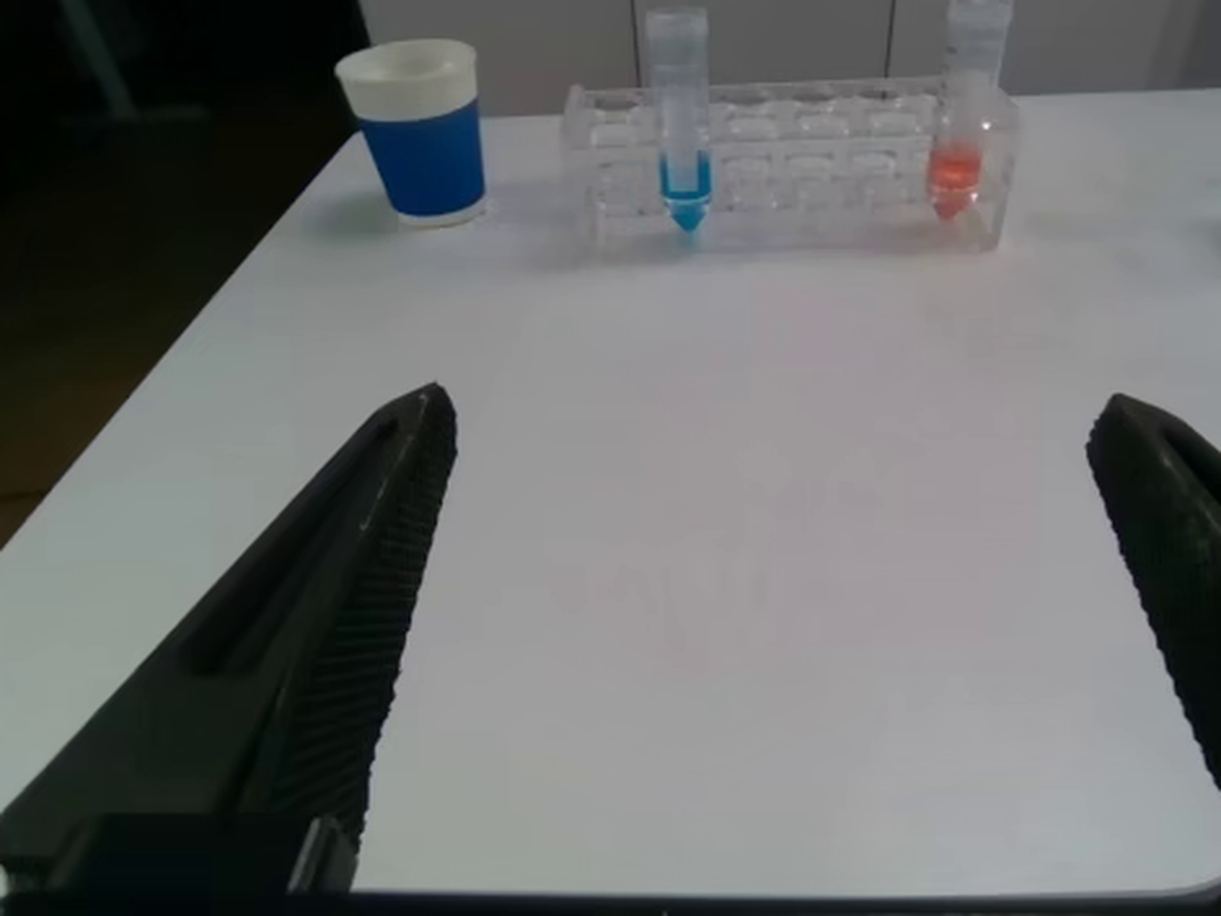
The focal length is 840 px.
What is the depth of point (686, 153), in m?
0.432
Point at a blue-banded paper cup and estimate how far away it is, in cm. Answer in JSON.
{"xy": [407, 78], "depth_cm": 44.3}
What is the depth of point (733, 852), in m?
0.222
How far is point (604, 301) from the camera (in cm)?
43.8
